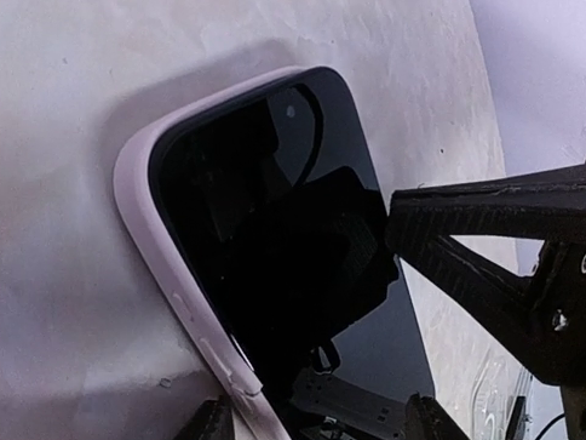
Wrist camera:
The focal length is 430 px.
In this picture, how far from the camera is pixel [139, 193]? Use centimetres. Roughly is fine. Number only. 8
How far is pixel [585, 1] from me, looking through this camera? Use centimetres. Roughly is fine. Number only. 37
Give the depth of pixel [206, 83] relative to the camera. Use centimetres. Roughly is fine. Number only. 10
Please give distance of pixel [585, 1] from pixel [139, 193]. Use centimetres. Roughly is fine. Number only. 53
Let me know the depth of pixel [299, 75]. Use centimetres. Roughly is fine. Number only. 12
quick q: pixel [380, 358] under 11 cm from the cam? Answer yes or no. No.
